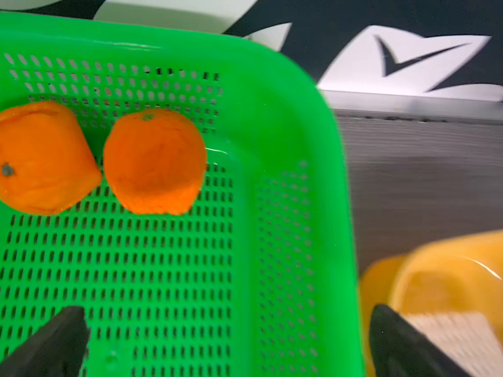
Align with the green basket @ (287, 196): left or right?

right

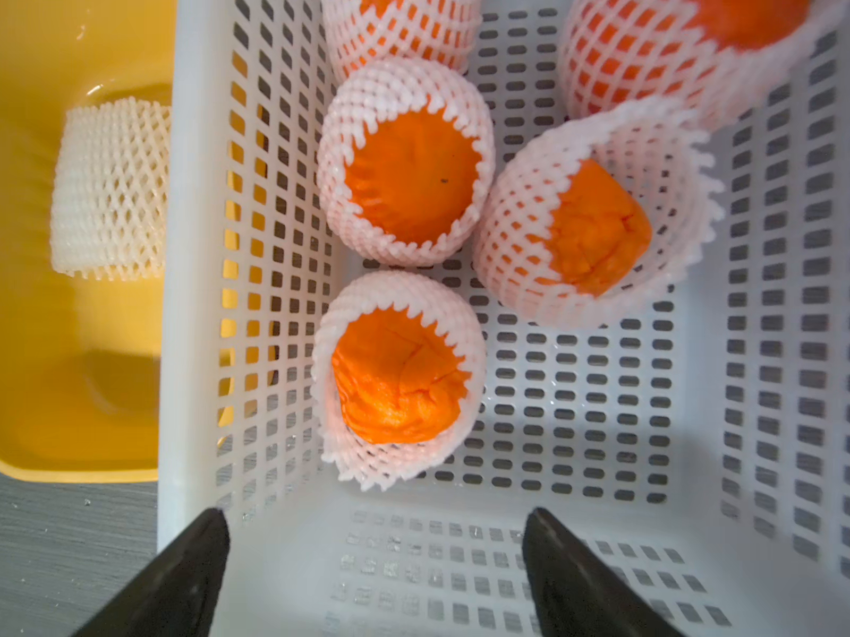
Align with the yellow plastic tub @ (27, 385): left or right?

left

